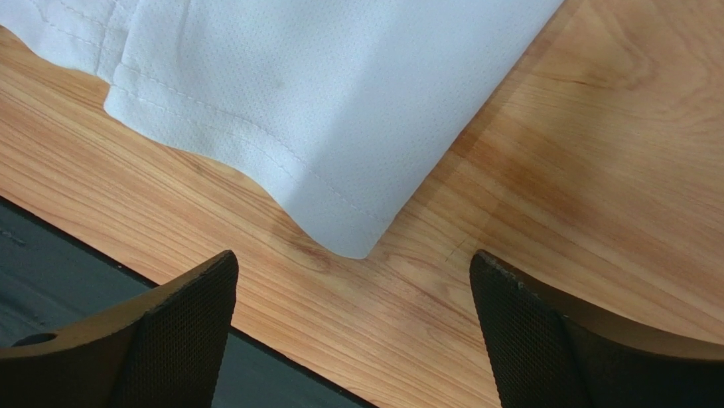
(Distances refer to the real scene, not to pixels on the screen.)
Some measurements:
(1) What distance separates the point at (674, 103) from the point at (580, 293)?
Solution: Somewhere around 67mm.
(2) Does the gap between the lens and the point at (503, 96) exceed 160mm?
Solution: no
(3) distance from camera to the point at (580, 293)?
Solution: Around 148mm.
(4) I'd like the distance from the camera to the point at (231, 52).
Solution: 136mm, roughly.
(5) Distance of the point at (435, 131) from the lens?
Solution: Close to 132mm.
